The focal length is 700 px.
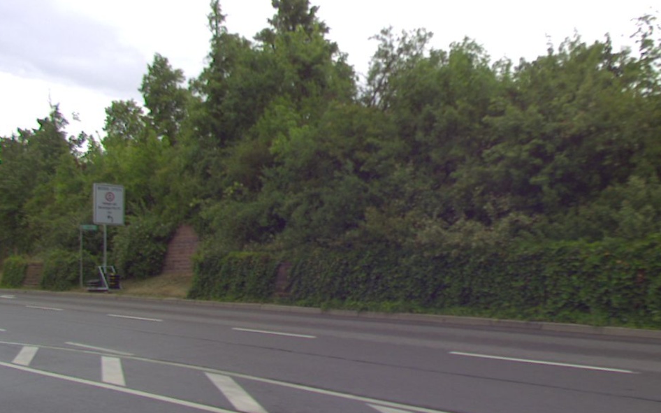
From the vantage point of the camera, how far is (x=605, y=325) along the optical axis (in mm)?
12097

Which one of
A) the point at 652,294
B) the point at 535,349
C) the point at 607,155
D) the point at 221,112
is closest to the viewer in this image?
the point at 535,349

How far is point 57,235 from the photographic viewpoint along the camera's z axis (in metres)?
34.0

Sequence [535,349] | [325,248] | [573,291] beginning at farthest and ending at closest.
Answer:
[325,248], [573,291], [535,349]

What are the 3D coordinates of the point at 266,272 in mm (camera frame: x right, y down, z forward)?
(-1882, 1923, 20917)

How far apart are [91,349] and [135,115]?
60.3 meters

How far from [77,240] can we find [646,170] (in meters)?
26.7

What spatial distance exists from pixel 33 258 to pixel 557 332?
31987mm

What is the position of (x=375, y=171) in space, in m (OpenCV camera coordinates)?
(1.23, -0.91, 18.73)

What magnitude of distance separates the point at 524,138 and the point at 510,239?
2.20m

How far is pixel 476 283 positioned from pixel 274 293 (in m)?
7.44

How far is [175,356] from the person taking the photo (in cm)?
1102

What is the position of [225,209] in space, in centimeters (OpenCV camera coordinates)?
(-347, 15, 2361)

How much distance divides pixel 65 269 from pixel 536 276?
24.2 meters

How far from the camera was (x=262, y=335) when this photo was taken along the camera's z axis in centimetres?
1405

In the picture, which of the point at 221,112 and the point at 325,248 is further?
the point at 221,112

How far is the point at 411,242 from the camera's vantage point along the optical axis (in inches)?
650

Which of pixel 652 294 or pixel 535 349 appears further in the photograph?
pixel 652 294

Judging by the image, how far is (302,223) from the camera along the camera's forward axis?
20106 millimetres

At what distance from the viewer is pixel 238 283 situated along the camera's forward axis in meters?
21.6

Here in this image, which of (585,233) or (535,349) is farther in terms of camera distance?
(585,233)

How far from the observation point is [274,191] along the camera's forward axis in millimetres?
23277

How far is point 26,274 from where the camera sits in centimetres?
3576
